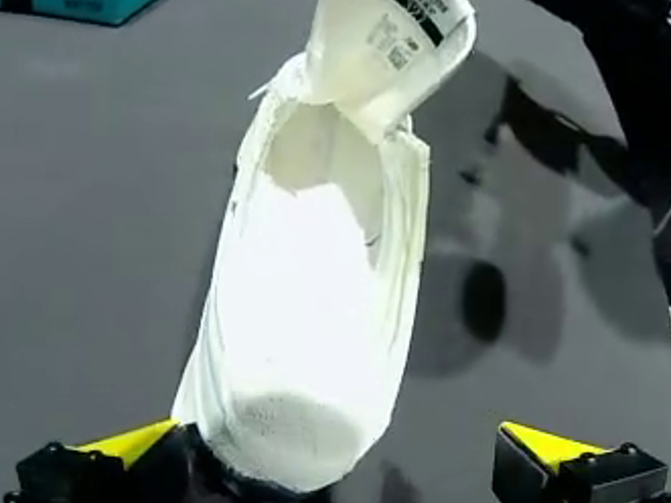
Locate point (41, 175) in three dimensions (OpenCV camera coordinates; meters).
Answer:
(-0.200, -0.054, 0.239)

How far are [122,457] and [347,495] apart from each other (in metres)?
0.152

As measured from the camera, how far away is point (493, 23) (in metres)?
0.560

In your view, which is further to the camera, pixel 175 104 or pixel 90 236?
pixel 175 104

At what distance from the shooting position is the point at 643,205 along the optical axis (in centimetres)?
41.9

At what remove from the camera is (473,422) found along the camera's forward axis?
22.9cm

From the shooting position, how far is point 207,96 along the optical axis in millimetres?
312

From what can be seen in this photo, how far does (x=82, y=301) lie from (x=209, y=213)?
95 millimetres

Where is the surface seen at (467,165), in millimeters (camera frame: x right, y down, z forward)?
(111, -74, 347)

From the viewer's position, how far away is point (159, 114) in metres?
0.290

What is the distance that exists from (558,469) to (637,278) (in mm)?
369

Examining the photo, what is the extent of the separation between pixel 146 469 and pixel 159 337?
0.462 feet

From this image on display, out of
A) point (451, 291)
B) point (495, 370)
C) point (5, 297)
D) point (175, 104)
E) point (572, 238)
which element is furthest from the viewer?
point (572, 238)

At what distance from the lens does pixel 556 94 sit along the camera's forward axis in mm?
490

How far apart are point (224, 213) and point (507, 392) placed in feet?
0.691

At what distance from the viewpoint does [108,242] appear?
23.0 centimetres

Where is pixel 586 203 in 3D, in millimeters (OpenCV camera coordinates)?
(250, -51, 376)

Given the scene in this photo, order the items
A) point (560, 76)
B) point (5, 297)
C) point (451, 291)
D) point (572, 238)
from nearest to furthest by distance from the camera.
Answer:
point (5, 297) < point (451, 291) < point (572, 238) < point (560, 76)

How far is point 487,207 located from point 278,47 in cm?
23.9

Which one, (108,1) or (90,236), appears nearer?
(90,236)

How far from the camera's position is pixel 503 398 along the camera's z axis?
24.3 centimetres

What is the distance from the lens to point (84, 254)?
22.2cm

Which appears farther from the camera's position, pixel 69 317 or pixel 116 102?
pixel 116 102
